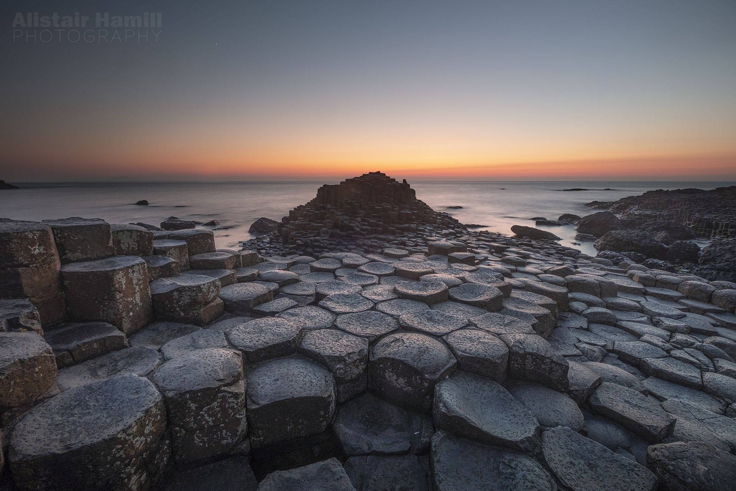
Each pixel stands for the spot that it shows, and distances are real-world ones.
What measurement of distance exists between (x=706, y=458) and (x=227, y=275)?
12.6 feet

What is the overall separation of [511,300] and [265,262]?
3454 millimetres

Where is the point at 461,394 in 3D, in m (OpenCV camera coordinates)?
(0.62, 0.98, 1.94)

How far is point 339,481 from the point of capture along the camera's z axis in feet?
4.97

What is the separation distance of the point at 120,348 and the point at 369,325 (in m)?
1.84

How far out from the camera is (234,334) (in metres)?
2.30

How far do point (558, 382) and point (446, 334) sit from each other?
84cm

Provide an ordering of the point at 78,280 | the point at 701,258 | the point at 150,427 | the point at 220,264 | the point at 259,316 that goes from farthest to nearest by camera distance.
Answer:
the point at 701,258, the point at 220,264, the point at 259,316, the point at 78,280, the point at 150,427

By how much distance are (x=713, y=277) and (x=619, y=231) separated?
3105 mm

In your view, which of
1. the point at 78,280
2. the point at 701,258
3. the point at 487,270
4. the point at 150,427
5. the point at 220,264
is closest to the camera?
the point at 150,427

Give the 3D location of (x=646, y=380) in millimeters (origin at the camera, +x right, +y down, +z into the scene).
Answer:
(2433, 1176, 2566)

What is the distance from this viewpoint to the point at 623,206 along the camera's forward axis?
24.5 meters

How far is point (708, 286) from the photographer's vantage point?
411 centimetres

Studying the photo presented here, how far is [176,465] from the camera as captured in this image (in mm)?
1615

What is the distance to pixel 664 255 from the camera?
7719 mm

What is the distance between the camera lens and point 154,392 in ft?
4.96

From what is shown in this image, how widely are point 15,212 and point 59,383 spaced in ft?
115

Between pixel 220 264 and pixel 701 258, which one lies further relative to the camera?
pixel 701 258

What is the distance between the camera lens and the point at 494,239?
979 centimetres

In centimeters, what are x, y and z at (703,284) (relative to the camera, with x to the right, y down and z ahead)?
(471, 55, 413)

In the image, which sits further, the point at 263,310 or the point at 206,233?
the point at 206,233

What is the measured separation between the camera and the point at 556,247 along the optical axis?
8570 mm
